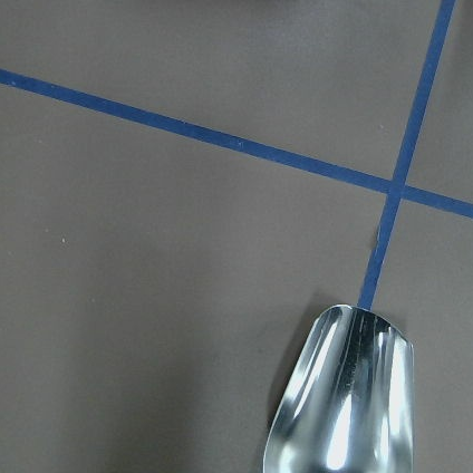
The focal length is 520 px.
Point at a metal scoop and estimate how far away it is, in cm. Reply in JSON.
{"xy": [343, 417], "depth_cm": 33.9}
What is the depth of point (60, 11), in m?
0.374
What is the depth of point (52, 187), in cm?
36.8
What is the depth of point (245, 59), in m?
0.375
